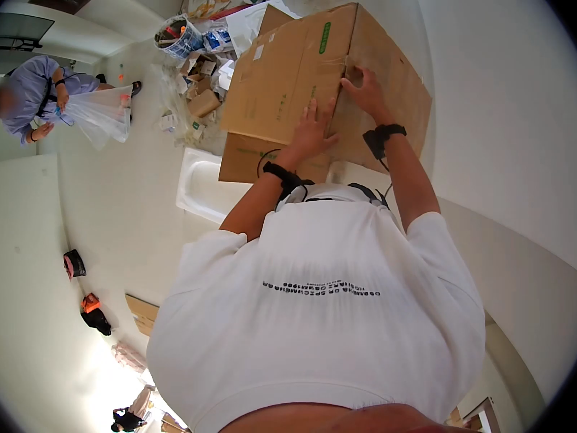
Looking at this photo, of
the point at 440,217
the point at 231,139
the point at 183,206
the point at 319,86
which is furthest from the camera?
the point at 183,206

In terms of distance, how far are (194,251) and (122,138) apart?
4.354ft

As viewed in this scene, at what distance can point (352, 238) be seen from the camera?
34.6cm

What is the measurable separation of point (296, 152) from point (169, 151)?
58.04 inches

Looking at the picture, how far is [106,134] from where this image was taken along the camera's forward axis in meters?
1.042

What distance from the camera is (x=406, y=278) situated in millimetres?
253

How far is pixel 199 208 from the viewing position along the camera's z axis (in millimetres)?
1571

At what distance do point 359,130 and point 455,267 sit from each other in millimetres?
453

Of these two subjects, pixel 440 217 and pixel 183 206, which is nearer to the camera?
pixel 440 217

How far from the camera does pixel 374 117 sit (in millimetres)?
428

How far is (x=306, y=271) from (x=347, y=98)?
17.54 inches

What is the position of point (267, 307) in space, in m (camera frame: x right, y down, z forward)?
(-0.022, 0.103, 0.235)

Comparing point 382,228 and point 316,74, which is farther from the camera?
point 316,74

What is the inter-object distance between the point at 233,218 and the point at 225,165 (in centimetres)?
62.2

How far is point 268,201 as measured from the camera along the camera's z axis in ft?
1.449

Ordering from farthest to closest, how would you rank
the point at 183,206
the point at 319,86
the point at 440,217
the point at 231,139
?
the point at 183,206, the point at 231,139, the point at 319,86, the point at 440,217

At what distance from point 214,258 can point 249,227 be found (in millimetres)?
101

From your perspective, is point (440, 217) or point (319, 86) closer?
point (440, 217)

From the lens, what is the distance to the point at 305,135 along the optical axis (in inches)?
18.64

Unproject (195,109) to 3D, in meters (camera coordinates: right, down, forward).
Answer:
(-0.641, -0.735, 1.316)

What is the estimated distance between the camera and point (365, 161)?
0.635 m

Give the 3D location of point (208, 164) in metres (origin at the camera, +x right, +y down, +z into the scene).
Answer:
(-0.607, -0.394, 1.582)

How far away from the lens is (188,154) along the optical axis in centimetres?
140.0
